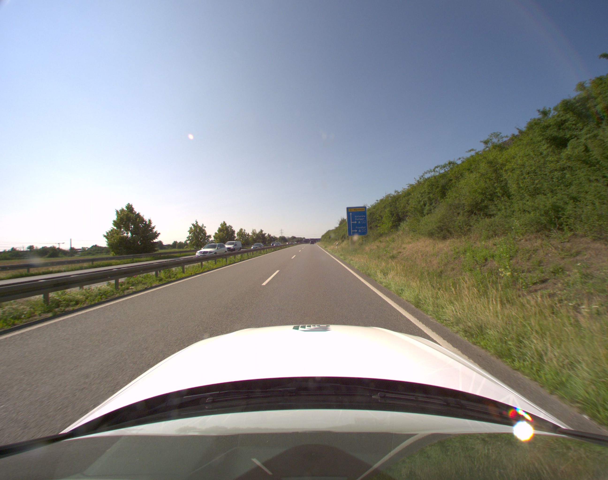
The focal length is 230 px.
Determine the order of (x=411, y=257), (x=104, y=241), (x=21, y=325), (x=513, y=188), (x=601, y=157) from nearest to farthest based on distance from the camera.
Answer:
(x=21, y=325), (x=601, y=157), (x=513, y=188), (x=411, y=257), (x=104, y=241)

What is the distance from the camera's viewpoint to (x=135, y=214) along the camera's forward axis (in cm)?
2831

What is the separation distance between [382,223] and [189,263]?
57.0 ft

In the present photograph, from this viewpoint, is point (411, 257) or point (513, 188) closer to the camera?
point (513, 188)

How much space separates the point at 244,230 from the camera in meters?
72.3

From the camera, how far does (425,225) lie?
14130 mm

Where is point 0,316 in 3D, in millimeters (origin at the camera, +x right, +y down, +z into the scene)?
(-6755, 1681, 4988)

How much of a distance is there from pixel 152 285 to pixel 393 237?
17292 mm

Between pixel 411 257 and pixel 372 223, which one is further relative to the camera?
pixel 372 223

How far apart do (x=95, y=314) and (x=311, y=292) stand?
496 cm

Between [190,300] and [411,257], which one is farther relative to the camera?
[411,257]

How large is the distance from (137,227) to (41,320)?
89.5ft

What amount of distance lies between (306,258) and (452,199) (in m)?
11.0

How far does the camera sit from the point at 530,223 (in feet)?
25.4

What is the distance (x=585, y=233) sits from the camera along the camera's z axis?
18.7ft

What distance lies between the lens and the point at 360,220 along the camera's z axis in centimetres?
2841

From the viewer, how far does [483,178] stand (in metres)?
9.34

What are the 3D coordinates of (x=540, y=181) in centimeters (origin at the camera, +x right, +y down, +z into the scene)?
(745, -180, 731)

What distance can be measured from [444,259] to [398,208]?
13.6m

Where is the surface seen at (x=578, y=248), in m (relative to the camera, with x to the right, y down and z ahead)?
(6.84, 0.24, 5.76)

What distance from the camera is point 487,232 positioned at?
366 inches

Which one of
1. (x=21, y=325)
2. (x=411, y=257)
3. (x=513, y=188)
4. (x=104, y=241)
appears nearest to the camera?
(x=21, y=325)

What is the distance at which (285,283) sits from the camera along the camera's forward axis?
8044mm
